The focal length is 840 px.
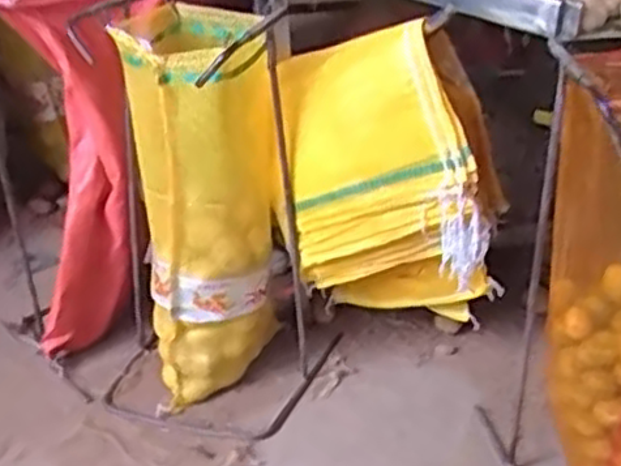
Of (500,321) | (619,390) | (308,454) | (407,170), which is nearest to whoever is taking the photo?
(619,390)

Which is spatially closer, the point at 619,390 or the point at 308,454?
the point at 619,390

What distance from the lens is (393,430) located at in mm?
1480

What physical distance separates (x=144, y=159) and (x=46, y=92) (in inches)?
40.10

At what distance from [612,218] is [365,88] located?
450 millimetres

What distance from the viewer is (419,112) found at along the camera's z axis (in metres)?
1.278

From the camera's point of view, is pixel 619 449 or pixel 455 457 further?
pixel 455 457

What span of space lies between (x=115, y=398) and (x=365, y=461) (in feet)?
1.743

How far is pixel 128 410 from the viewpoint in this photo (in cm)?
163.1

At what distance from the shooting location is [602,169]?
3.523 feet

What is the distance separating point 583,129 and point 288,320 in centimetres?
93.2

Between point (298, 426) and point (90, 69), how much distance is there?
725mm

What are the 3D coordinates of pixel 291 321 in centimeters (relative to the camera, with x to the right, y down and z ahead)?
(-4.0, 19.2, 181.2)

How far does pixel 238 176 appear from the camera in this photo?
58.46 inches

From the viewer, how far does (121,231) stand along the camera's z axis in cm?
167.8

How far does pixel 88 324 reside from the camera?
68.09 inches

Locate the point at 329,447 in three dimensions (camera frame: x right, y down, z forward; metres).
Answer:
(0.034, 0.382, 1.487)

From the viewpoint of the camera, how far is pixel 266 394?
1.630 metres

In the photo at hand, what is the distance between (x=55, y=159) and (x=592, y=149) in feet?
5.602

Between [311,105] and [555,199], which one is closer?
[555,199]

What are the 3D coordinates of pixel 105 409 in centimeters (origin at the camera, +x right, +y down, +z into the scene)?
(-38.9, 33.7, 164.0)

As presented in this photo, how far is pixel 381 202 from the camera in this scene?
1.388 m

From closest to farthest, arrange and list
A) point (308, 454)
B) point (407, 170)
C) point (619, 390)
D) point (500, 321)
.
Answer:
point (619, 390) → point (407, 170) → point (308, 454) → point (500, 321)
